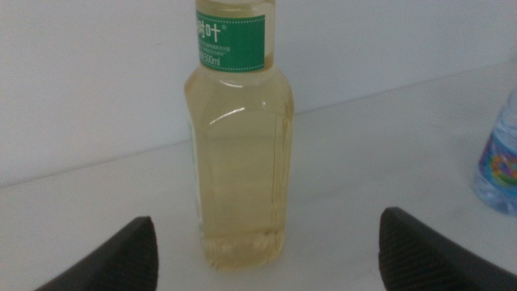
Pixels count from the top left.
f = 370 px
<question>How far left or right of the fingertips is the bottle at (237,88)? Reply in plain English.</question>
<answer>Probably 0.6 in left.</answer>
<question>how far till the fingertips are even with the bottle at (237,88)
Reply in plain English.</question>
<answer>Estimated 4.1 in.</answer>
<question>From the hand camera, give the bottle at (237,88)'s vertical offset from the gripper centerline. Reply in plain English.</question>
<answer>Go 1.1 in up.</answer>
